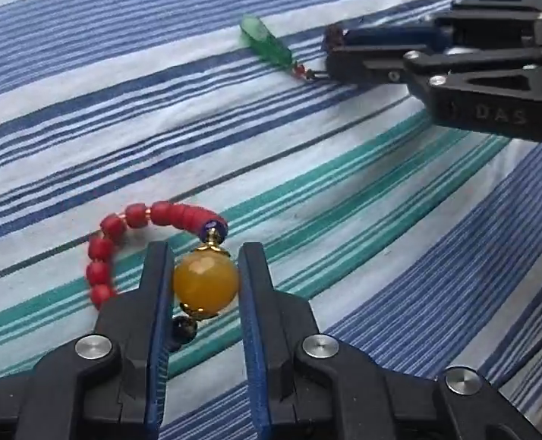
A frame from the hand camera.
<question>Compute the depth of the point at (x=375, y=235) in camera coordinates.</question>
<answer>8.5 inches</answer>
<question>Say the depth of the point at (x=535, y=78).</question>
<answer>5.8 inches</answer>
<question>Let me know the depth of the point at (x=184, y=99).</question>
<answer>8.0 inches</answer>
<question>Distance of the point at (x=124, y=146) from the lens?</question>
<answer>7.3 inches</answer>
